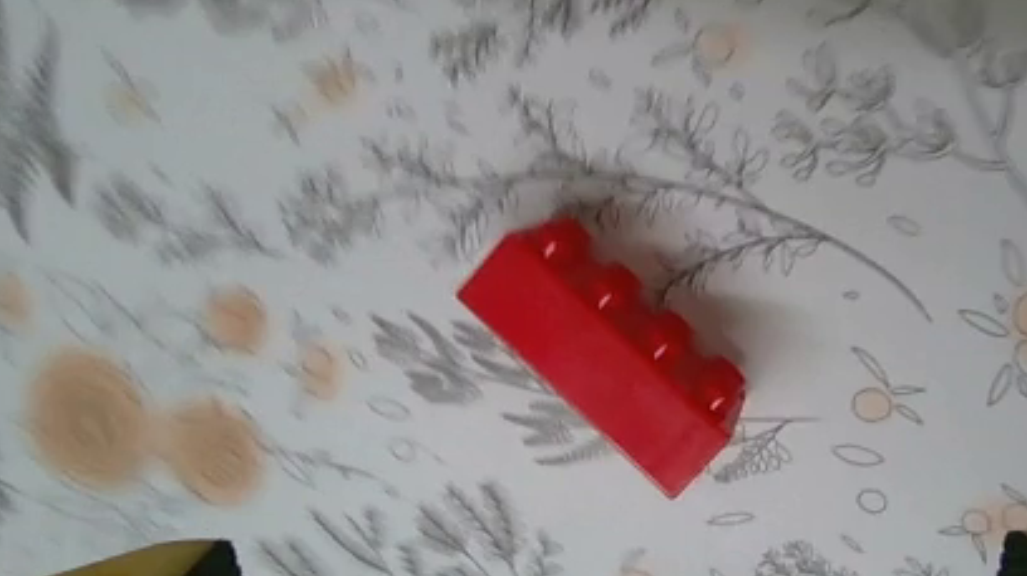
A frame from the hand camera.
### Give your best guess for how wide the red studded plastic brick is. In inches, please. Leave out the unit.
1.0

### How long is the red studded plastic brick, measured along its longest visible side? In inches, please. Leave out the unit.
2.4

